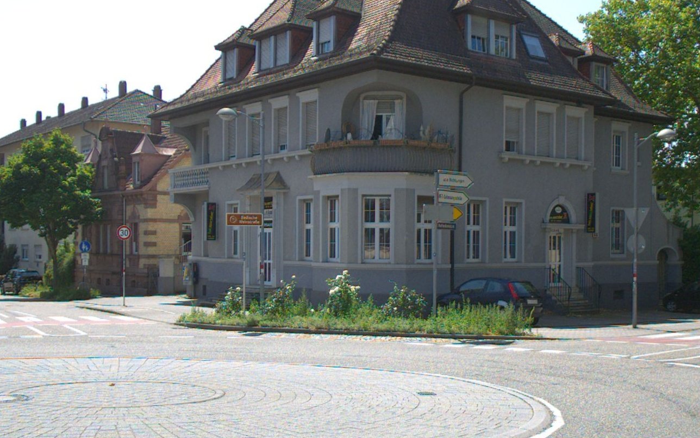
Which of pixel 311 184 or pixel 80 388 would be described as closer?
pixel 80 388

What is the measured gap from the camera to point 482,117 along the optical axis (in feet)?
107

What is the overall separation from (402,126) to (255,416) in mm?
23406

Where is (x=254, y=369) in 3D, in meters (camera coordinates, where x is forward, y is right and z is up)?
(13.47, -1.47, -2.20)

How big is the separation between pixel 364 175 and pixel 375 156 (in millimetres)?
713

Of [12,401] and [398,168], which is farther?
[398,168]

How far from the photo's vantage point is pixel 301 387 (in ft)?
36.9

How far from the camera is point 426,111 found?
31.0 m

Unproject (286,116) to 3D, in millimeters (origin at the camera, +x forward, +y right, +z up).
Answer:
(34521, -2476, 3820)

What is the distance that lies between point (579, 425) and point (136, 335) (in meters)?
13.8

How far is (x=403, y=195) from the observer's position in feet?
96.7

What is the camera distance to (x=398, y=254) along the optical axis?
29414 millimetres

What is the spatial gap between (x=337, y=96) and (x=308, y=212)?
459cm

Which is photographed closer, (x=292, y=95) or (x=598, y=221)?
(x=292, y=95)

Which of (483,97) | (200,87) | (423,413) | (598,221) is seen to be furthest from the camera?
(200,87)

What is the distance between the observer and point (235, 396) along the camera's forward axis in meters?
10.2

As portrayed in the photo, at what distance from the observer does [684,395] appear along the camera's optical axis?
1099 centimetres

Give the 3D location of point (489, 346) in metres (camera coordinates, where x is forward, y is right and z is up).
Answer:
(18.67, 2.99, -2.62)

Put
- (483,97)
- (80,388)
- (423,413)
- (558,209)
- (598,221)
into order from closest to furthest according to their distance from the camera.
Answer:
(423,413), (80,388), (483,97), (558,209), (598,221)

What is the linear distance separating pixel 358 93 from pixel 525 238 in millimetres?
8676

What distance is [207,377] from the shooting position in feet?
40.2

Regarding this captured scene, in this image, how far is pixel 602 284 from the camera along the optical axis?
1541 inches

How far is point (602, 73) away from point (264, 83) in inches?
665
